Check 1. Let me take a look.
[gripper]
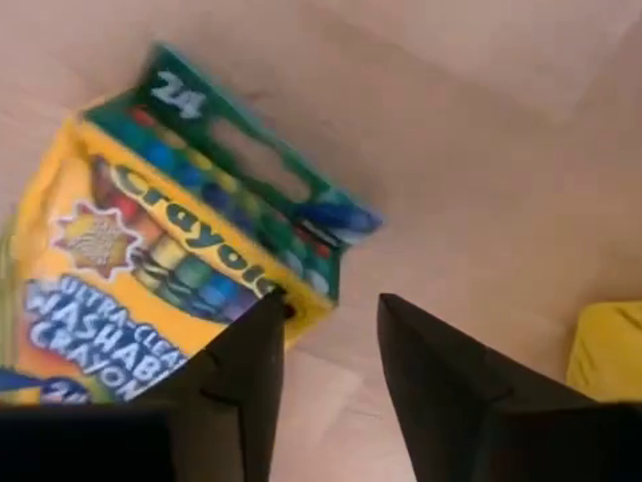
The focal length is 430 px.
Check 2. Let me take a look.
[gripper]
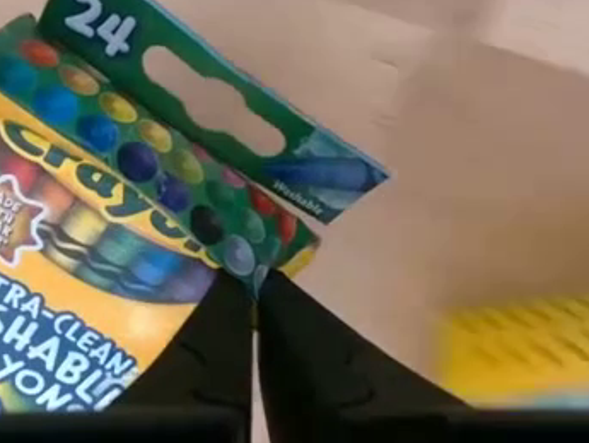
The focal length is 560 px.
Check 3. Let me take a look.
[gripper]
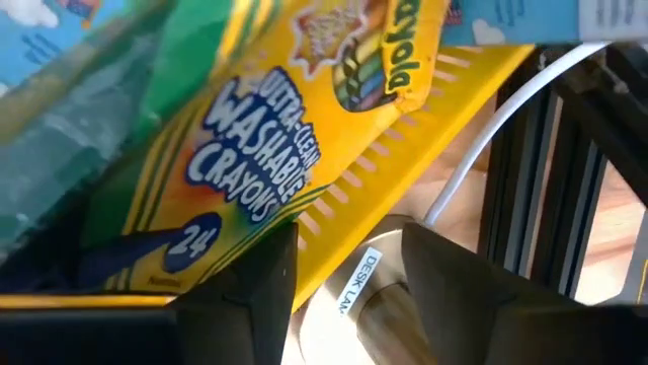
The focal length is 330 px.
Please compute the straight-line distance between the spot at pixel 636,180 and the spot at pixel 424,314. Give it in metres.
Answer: Looks like 0.106 m.
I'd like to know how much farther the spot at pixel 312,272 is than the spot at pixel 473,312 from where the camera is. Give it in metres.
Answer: 0.041 m behind.
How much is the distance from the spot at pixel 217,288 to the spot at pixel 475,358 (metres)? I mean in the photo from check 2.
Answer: Approximately 0.107 m.
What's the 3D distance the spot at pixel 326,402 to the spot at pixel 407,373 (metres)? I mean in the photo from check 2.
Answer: Straight line: 0.012 m.
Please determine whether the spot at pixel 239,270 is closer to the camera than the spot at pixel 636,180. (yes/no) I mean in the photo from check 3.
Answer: Yes
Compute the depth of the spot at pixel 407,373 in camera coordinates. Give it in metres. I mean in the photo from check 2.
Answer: About 0.069 m from the camera.
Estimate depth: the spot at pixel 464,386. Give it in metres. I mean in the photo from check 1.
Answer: Roughly 0.065 m from the viewpoint.
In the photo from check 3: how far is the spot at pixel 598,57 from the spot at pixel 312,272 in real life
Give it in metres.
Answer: About 0.141 m apart.
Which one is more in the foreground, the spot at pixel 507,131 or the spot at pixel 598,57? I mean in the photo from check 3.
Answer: Going with the spot at pixel 598,57.
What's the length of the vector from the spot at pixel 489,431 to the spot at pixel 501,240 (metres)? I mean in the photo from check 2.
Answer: That's roughly 0.159 m.
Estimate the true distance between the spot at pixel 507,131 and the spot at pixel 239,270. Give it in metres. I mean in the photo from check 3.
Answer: 0.164 m
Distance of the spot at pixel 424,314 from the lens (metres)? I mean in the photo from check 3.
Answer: Maybe 0.089 m.
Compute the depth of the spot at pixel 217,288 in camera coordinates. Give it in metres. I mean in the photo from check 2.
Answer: Maybe 0.094 m.
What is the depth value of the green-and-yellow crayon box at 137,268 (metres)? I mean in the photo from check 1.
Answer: It's 0.105 m away.
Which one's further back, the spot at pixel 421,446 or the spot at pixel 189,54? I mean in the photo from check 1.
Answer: I think the spot at pixel 189,54.
